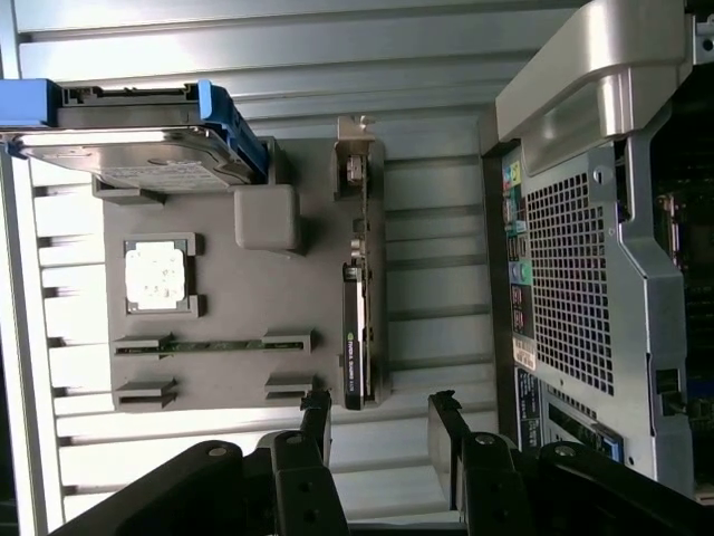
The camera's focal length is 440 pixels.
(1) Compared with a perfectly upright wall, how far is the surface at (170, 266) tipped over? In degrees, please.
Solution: 89
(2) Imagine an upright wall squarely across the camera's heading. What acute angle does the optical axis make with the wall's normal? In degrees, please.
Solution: 89
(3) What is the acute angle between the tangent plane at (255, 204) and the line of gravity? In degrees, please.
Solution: 88
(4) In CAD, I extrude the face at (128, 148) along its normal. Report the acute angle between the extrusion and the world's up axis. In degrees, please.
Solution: 87
